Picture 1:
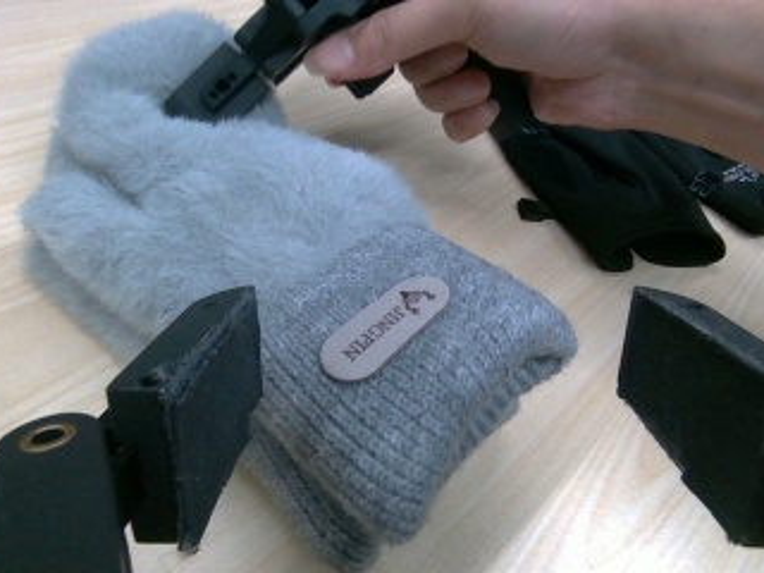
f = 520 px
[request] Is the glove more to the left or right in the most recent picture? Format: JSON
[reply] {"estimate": "left"}
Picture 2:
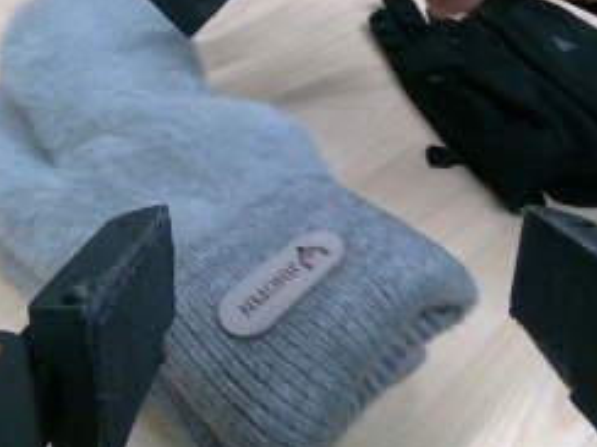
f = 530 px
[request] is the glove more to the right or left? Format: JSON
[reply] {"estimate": "right"}
